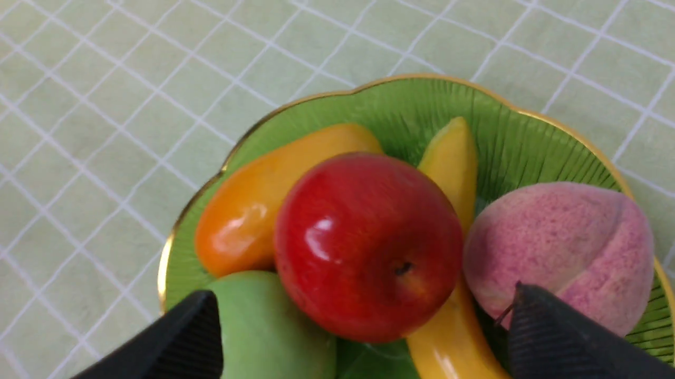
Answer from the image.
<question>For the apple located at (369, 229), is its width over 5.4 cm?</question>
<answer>yes</answer>
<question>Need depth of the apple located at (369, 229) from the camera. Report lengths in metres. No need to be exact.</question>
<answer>0.18 m</answer>
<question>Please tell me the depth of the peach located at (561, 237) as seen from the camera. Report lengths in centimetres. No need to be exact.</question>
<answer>20 cm</answer>
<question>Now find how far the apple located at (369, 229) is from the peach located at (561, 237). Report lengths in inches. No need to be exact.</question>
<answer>3 in</answer>
